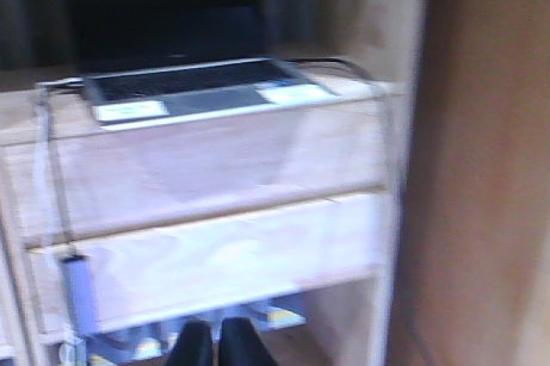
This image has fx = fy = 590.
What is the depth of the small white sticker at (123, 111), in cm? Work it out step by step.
Real size ≈ 8.8 cm
Edges: (94, 114), (164, 107)
Apparent size = √((164 − 94)² + (114 − 107)²) = 70 px
Depth = focal length × real size ÷ apparent size = 590 × 8.8 ÷ 70 = 74.2 cm
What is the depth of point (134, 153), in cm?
78.8
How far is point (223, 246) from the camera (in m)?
0.891
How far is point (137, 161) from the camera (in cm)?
79.4
